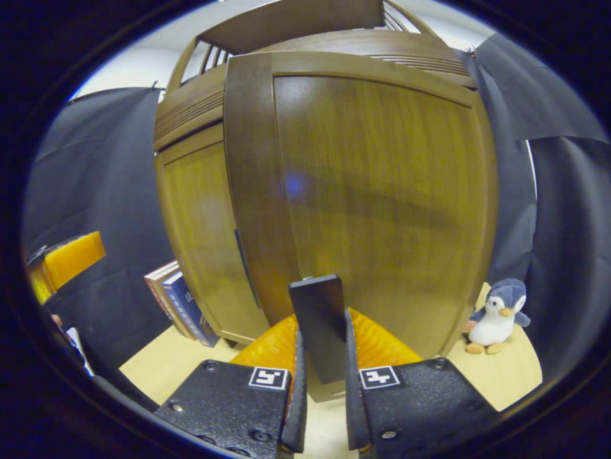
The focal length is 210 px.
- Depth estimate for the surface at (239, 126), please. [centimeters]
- Approx. 12.1 cm
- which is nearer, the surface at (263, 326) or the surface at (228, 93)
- The surface at (228, 93)
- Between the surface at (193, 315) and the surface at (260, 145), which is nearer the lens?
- The surface at (260, 145)
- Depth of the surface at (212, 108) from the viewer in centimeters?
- Approx. 24.1 cm
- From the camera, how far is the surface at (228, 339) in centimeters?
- Approx. 46.3 cm
